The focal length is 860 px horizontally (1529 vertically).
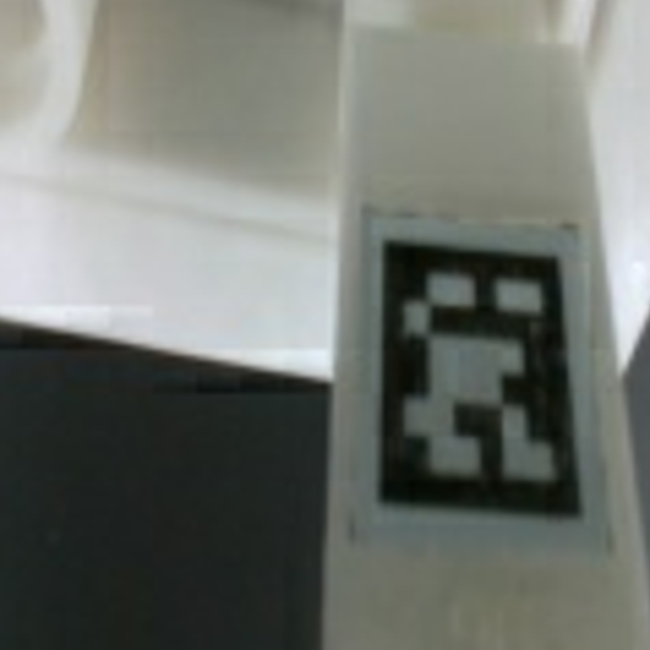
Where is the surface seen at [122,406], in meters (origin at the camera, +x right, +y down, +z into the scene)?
(-0.048, 0.011, 0.212)

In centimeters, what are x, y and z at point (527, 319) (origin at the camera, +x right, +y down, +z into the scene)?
(2.2, 0.0, 9.1)

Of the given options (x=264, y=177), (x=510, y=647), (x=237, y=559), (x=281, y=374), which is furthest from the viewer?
(x=237, y=559)

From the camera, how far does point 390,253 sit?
0.095 meters

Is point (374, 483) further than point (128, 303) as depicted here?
No

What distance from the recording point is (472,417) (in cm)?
8.7

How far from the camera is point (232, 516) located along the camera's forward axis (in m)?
0.232

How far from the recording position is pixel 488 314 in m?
0.092

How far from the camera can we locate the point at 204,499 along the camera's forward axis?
229mm

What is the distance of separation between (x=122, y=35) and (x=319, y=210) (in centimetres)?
3.5

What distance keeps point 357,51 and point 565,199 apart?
28 mm

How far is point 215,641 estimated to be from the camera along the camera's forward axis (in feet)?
0.869

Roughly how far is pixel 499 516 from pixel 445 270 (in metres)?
0.018

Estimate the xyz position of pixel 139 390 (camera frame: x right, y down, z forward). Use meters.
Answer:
(-0.043, 0.009, 0.209)

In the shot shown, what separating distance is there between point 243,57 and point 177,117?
1.3 centimetres

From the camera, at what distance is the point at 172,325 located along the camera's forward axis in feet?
0.486

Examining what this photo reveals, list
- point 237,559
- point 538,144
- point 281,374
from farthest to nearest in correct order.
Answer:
1. point 237,559
2. point 281,374
3. point 538,144

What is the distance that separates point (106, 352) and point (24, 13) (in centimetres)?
7.2

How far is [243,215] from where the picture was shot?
0.449 ft

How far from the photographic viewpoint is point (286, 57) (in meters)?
0.145

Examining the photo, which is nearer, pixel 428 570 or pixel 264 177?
pixel 428 570

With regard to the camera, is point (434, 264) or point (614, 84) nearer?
point (434, 264)

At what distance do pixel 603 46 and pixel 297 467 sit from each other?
12.1 centimetres
